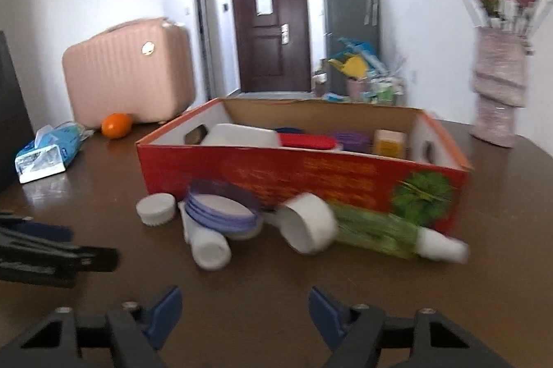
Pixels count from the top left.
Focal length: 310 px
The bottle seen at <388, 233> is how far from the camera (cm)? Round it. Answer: About 22 cm.
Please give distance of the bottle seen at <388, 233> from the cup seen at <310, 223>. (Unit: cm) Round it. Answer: Around 7 cm, point to point.
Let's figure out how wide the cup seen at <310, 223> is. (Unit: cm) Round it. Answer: The cup seen at <310, 223>: about 5 cm.
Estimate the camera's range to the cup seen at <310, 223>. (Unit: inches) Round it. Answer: Maybe 9 in.
